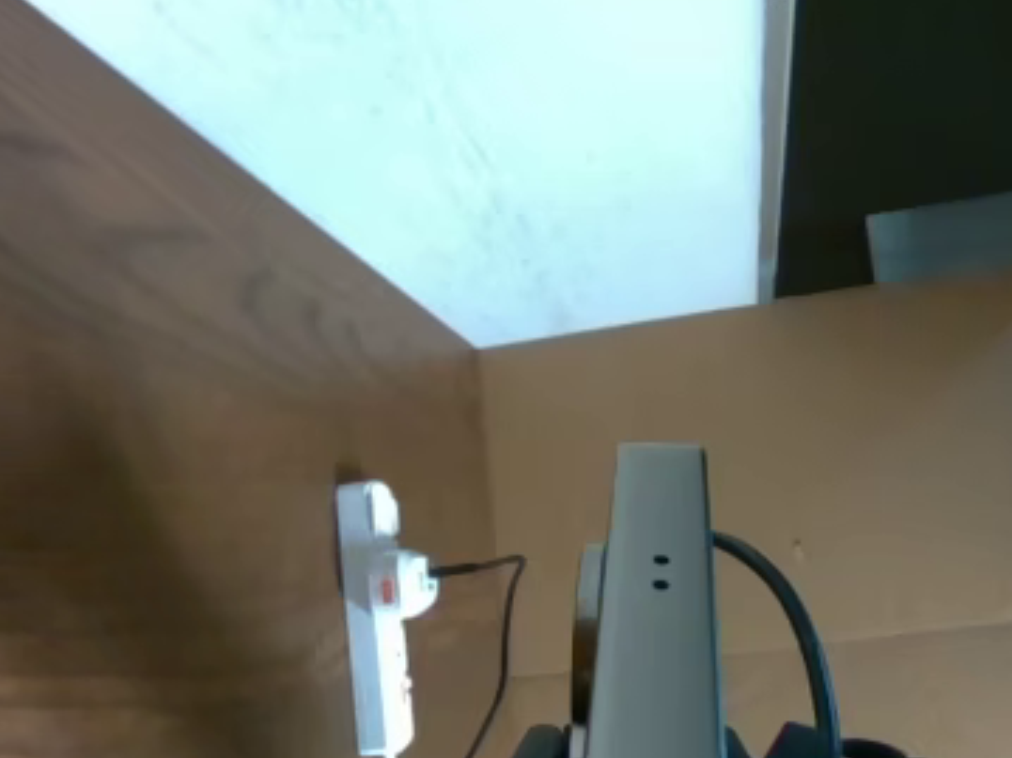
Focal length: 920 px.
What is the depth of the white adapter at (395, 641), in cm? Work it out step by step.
Actual size ≈ 20.5 cm
Opposite edges: (380, 483), (405, 747)
Size in the image = √((405 - 380)² + (747 - 483)²) = 265 px
Distance = focal length · actual size / size in the image = 920 · 20.5 / 265 = 71.2 cm
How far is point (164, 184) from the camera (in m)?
0.528
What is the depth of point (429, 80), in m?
0.549
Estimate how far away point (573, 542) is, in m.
1.109
